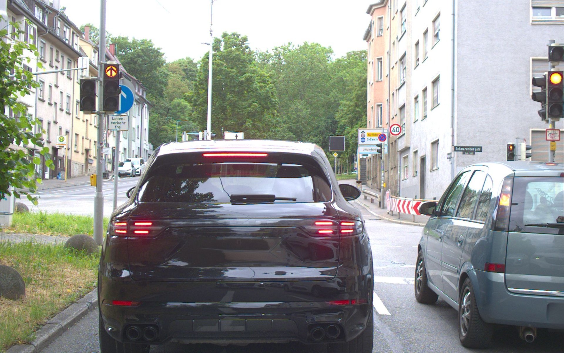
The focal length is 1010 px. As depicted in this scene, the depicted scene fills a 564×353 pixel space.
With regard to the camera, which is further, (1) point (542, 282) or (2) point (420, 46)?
(2) point (420, 46)

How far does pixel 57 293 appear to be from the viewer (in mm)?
10444

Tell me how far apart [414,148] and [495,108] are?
16.0m

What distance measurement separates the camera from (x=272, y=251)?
660 centimetres

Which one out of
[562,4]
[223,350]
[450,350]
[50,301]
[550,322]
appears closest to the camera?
[223,350]

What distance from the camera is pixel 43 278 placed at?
11.2m

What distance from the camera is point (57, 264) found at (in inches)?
491

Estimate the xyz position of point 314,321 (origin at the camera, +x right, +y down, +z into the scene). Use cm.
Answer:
(23, 96, 658)

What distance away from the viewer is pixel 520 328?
7840mm

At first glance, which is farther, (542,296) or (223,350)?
(542,296)

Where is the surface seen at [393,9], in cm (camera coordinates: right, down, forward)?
(746, -1067, 6620)

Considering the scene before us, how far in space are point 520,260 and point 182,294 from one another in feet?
9.34

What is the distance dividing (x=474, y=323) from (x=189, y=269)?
293cm

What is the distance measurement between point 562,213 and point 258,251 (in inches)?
113

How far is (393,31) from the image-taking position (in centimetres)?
6615

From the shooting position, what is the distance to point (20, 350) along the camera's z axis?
758 cm

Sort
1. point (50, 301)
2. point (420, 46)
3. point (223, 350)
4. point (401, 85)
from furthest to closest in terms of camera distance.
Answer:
point (401, 85) → point (420, 46) → point (50, 301) → point (223, 350)

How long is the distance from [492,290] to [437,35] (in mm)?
38744

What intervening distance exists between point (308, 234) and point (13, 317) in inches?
133

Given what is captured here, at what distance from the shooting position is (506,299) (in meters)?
7.90

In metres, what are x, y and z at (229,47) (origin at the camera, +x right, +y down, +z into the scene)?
(-3.26, -8.02, 65.07)

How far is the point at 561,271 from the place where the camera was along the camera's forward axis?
25.7 ft

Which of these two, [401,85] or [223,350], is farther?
[401,85]
